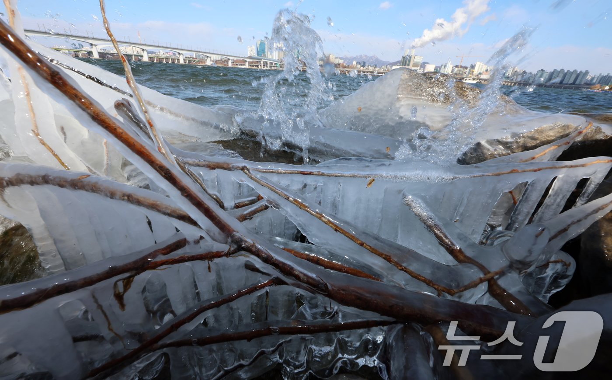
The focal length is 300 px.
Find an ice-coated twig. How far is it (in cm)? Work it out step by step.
Location: (364, 243)
Edges: (241, 168), (467, 289)
Size in pixels = sqrt((467 - 241)**2 + (289 - 168)**2) = 256 px
Physical size ~ 31.2 cm
Depth = focal length * physical size / size in pixels = 300 * 31.2 / 256 = 36.6 cm
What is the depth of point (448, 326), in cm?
28.9
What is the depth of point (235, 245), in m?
0.27
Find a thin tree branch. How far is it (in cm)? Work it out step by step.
Location: (179, 323)
Edges: (87, 374), (275, 277)
Size in pixels = sqrt((275 - 87)**2 + (374 - 277)**2) = 212 px
Physical size ~ 22.3 cm
Depth = focal length * physical size / size in pixels = 300 * 22.3 / 212 = 31.6 cm
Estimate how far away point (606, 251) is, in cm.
49.0
